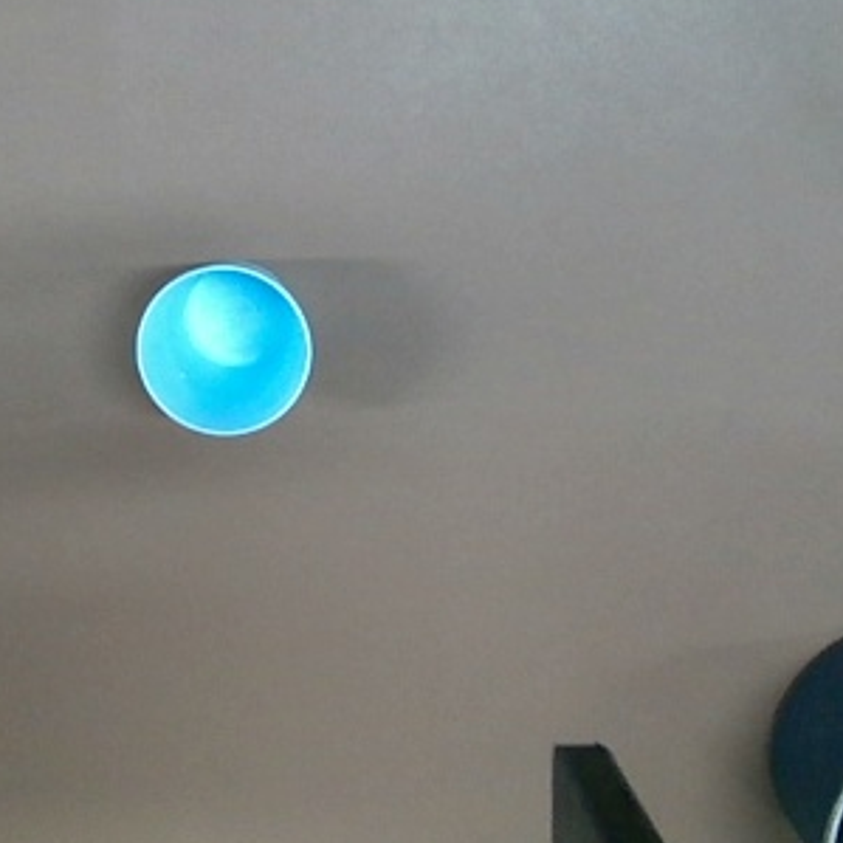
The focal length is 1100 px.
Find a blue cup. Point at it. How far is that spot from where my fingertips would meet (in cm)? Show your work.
Where the fingertips would meet: pixel (237, 762), depth ≈ 16.4 cm
Blue cup: pixel (224, 334), depth ≈ 55.3 cm
Ahead = object depth − fingertip depth = 55.3 − 16.4 = 38.9 cm
Right of the fingertips ≈ -3.2 cm
Down from the fingertips ≈ -7.5 cm
Distance = √(ahead² + right² + down²) = √(38.9² + (-3.2)² + (-7.5)²) = 39.7 cm
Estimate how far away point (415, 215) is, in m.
0.55
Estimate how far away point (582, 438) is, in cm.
57.2
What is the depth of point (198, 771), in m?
0.62
